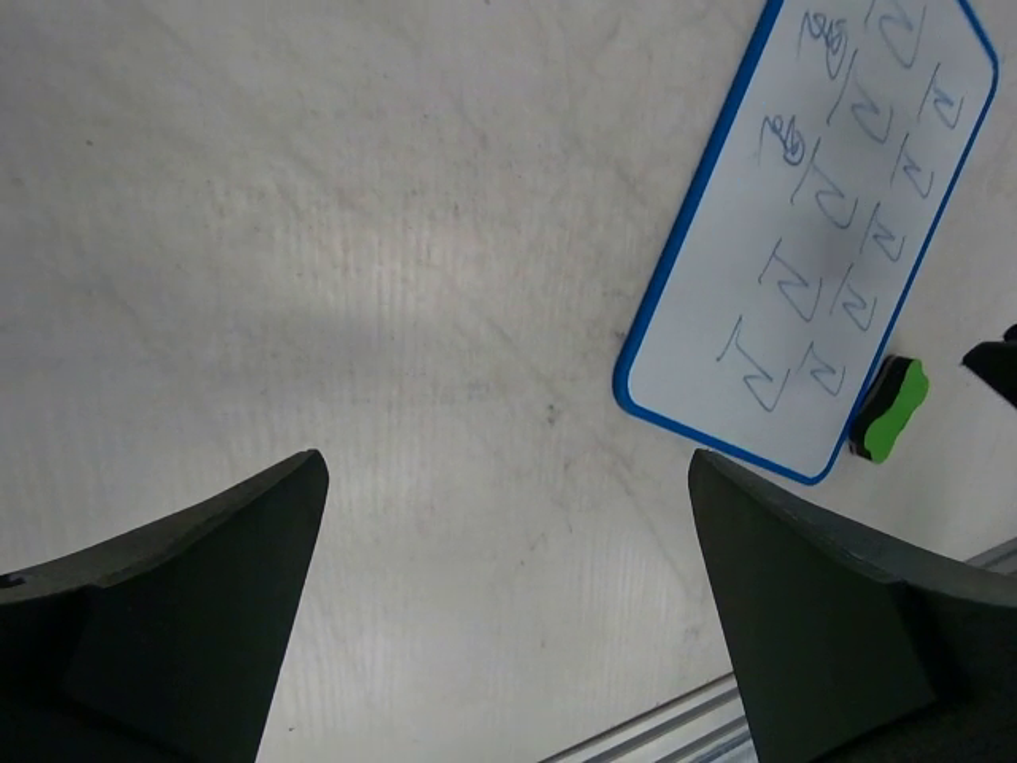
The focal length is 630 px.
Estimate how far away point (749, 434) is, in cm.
35.5
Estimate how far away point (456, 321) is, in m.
0.249
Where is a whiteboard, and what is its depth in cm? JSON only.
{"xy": [860, 99], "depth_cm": 33.6}
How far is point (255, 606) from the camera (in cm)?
11.1
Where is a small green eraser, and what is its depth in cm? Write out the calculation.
Pixel: (898, 390)
Endpoints: (863, 457), (915, 360)
Size in pixels = √((915 - 863)² + (457 - 360)²) = 110 px
True size ≈ 7.2 cm
Distance = focal length × true size / size in pixels = 630 × 7.2 / 110 = 41.2 cm
